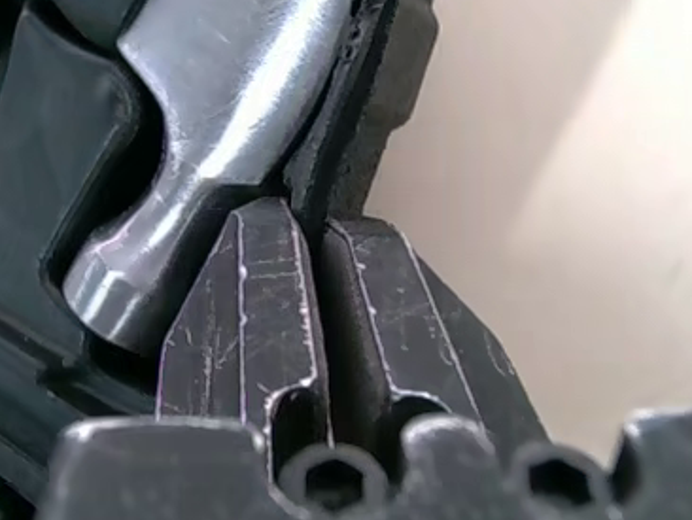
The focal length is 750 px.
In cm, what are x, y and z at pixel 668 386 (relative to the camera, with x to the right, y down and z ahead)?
(5.0, 2.0, 12.6)

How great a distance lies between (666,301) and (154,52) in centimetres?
9.2

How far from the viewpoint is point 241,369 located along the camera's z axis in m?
0.065

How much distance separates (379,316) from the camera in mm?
72

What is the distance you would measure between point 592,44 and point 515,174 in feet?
0.095

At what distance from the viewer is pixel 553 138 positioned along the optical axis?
0.141 meters

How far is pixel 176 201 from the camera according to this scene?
0.106 m

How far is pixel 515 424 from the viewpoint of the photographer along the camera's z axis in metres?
0.063

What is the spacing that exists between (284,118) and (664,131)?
0.073 meters

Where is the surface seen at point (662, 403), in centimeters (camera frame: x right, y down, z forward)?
(4.9, 2.2, 12.5)

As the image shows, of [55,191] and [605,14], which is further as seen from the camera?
[605,14]

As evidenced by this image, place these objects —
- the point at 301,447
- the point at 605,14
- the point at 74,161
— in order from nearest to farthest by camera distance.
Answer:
the point at 301,447
the point at 74,161
the point at 605,14

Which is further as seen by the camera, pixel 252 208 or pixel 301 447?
pixel 252 208

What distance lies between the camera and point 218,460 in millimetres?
50

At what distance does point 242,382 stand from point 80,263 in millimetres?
67

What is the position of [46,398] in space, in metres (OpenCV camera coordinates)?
(-0.048, 0.022, 0.116)

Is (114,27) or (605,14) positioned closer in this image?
(114,27)

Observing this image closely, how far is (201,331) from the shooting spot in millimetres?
72

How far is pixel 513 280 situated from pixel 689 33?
0.055 m

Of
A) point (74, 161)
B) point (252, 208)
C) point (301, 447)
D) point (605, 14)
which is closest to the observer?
point (301, 447)

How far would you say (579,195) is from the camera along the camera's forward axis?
0.137 m

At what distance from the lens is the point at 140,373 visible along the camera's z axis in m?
0.122
